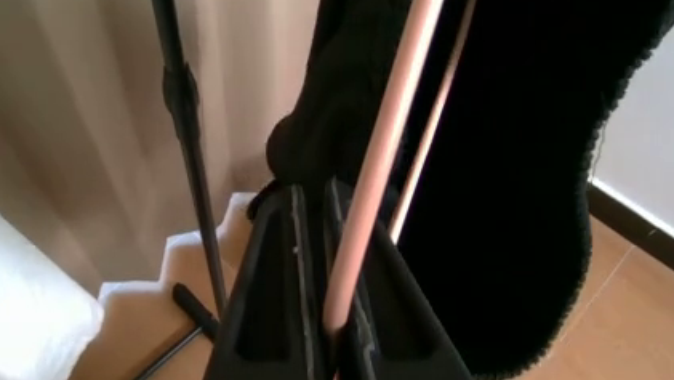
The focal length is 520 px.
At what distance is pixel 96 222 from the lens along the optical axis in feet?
3.207

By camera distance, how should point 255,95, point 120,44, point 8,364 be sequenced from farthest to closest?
1. point 255,95
2. point 120,44
3. point 8,364

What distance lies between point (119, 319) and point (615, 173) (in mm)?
1231

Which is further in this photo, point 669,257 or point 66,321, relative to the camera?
point 669,257

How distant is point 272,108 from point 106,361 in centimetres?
67.9

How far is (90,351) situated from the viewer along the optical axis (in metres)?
1.090

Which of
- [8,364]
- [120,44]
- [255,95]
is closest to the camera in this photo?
[8,364]

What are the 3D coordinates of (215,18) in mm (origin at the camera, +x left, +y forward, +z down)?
(199, 846, -279)

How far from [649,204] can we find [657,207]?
0.018 meters

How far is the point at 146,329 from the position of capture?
3.767 ft

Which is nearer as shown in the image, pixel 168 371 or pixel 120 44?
pixel 120 44

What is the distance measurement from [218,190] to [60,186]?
0.449 m

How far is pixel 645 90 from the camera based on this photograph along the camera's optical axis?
1.167 metres

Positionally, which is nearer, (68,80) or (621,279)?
(68,80)

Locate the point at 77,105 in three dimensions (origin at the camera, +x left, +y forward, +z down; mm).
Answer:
(393, 756, -130)

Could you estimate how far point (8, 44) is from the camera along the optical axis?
1.978 ft

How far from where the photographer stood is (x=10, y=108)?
67.0 centimetres

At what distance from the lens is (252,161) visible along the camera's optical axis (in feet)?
4.177

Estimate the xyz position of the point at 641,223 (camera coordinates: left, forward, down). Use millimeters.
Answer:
(-756, 1389, 87)

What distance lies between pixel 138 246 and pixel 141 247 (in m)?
0.016

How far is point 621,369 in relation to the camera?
128.9cm

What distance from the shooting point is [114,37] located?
0.723 meters

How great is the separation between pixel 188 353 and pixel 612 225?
1128mm
